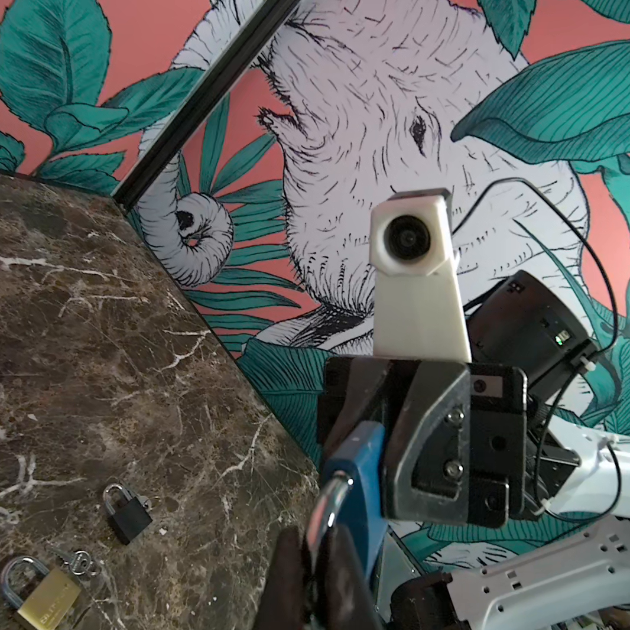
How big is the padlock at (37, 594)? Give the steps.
True size ~ 5.2 cm
Edge pixels: (2, 568), (65, 615)
Size in the image = sqrt((65 - 2)**2 + (615 - 568)**2) = 79 px
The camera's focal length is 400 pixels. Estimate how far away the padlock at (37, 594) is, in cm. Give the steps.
Distance = focal length * true size / size in the image = 400 * 5.2 / 79 = 26.3 cm
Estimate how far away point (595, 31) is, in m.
0.582
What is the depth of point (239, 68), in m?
0.718
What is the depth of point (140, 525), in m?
0.367
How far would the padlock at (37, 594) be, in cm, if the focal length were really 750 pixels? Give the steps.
Distance = focal length * true size / size in the image = 750 * 5.2 / 79 = 49.4 cm
